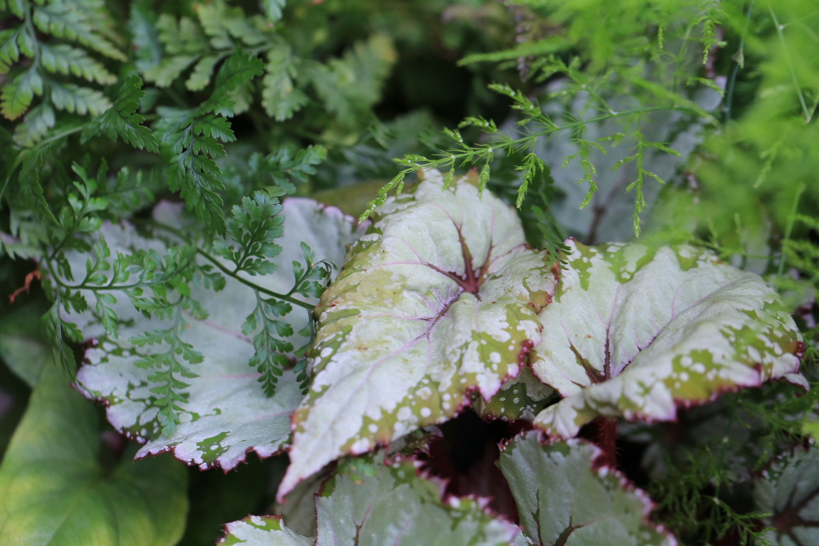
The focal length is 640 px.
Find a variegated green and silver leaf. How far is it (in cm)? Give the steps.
Location: (419, 321)
Endpoints: (281, 496), (507, 208)
Apparent size = sqrt((507 - 281)^2 + (496 - 208)^2) = 366 px
True size ≈ 15.4 cm
Depth = focal length * true size / apparent size = 640 * 15.4 / 366 = 26.9 cm
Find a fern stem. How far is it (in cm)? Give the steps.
Location: (231, 273)
Endpoints: (151, 222), (312, 309)
Apparent size = sqrt((312 - 151)^2 + (309 - 222)^2) = 183 px
True size ≈ 8.6 cm
Depth = focal length * true size / apparent size = 640 * 8.6 / 183 = 30.1 cm
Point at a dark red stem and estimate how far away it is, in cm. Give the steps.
Location: (607, 440)
Endpoints: (604, 417), (611, 467)
Apparent size = sqrt((611 - 604)^2 + (467 - 417)^2) = 50 px
True size ≈ 2.3 cm
Depth = focal length * true size / apparent size = 640 * 2.3 / 50 = 29.4 cm
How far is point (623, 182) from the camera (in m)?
0.40
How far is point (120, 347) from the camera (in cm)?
31.8
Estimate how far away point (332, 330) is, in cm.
26.1
